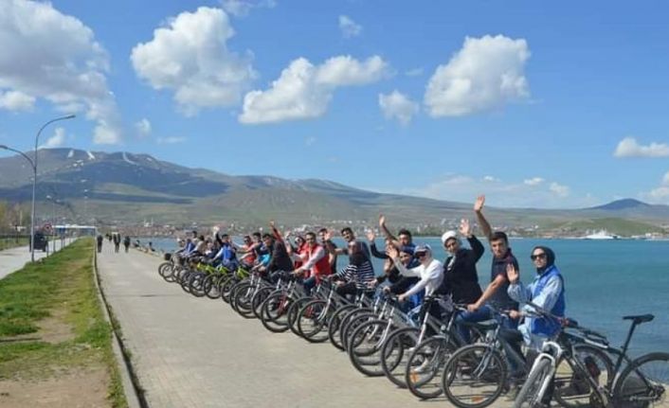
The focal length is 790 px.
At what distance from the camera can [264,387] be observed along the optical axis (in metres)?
8.60

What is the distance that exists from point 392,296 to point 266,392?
199 cm

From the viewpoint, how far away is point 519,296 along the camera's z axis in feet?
23.2

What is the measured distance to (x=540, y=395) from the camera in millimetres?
6441

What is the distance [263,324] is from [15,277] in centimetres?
1859

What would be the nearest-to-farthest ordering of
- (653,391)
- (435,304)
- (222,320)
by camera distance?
(653,391) < (435,304) < (222,320)

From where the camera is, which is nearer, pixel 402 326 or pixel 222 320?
pixel 402 326

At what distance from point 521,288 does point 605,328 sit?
19412mm

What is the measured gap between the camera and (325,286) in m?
11.8

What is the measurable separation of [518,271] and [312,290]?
5.59 metres

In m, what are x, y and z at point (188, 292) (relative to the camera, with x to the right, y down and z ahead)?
(-3.90, 2.35, 20.94)

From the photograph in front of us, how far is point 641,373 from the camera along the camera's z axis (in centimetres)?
682

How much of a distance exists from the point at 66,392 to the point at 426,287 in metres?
4.06

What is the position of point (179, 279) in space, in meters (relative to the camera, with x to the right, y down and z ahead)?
(-4.65, 2.27, 23.56)

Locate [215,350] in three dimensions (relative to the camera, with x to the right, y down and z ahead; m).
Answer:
(-1.69, 2.09, 11.16)

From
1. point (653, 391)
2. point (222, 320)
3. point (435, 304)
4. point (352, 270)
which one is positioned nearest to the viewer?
point (653, 391)

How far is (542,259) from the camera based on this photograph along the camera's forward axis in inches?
278

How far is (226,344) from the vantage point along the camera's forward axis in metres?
11.7

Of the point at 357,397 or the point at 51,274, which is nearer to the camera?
the point at 357,397

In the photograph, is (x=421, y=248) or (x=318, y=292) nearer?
(x=421, y=248)

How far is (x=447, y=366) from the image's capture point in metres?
7.32

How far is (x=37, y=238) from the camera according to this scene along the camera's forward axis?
52875 millimetres

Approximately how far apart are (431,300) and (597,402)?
7.21ft
